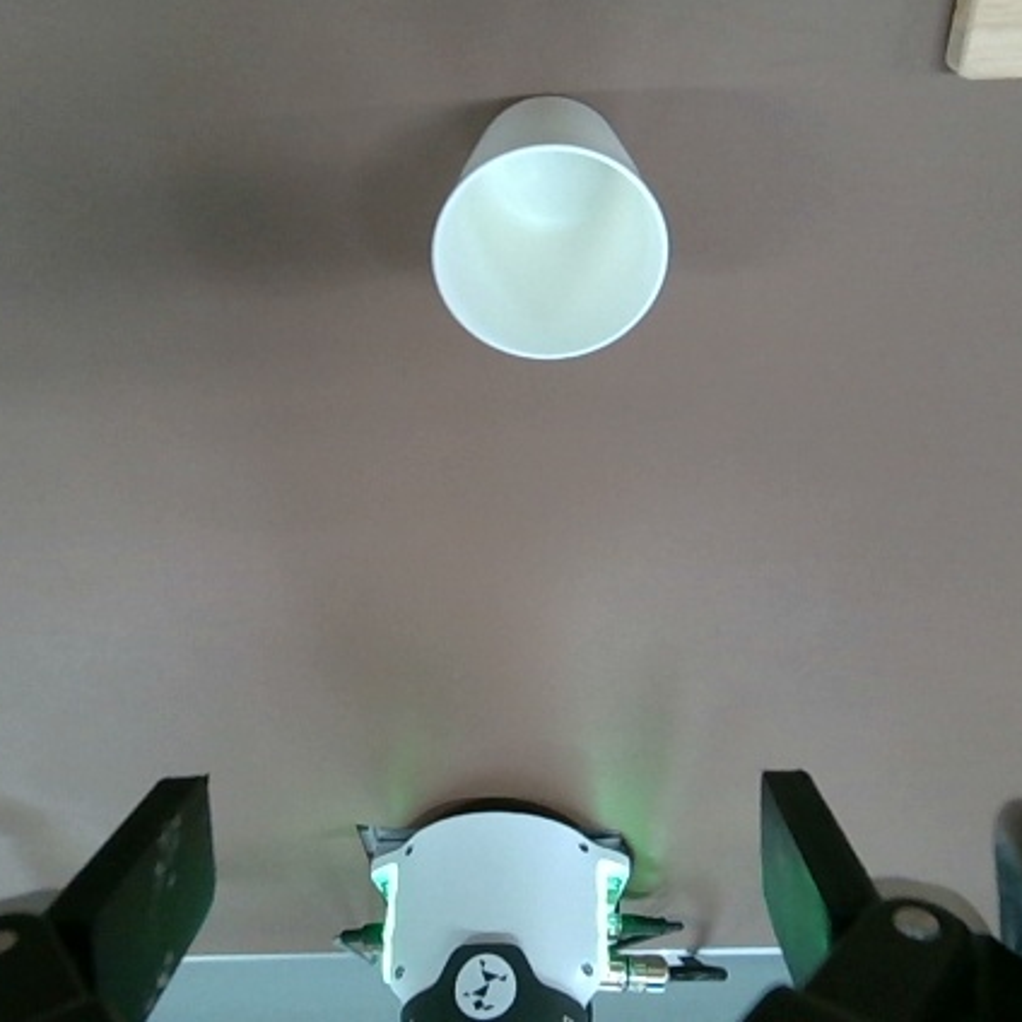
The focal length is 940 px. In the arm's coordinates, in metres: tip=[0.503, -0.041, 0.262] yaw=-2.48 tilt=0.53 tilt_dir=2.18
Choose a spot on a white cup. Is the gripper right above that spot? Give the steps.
White cup: pixel (550, 227)
Going straight down, the gripper lands at: (529, 202)
Error right in the image ~ 0.009 m
Error up in the image ~ -0.010 m
Image right, in the arm's axes = (cos(yaw), sin(yaw)) = (cos(-2.48), sin(-2.48)) = (-0.789, -0.614)
Image up, in the arm's axes = (-sin(yaw), cos(yaw)) = (0.614, -0.789)
Move = error right * image right + error up * image up = 0.009 * (-0.789, -0.614) + (-0.010) * (0.614, -0.789) = (-0.013, 0.002) m
Goal = tip + move = (0.503, -0.041) + (-0.013, 0.002) = (0.490, -0.039) m
Length of the move = sqrt((-0.013)**2 + 0.002**2) = 0.013 m
Lined up (within 0.02 m)? 0.013 < 0.02, so yes
